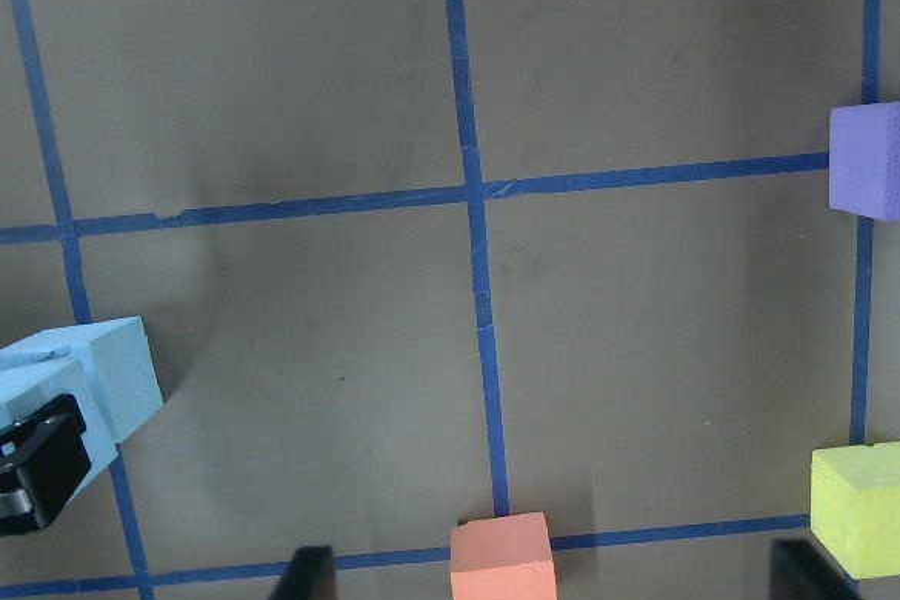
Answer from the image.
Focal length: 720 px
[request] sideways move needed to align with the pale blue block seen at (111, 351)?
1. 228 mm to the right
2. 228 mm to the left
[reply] 2
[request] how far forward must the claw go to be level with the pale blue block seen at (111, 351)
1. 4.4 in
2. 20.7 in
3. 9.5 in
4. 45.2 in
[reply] 3
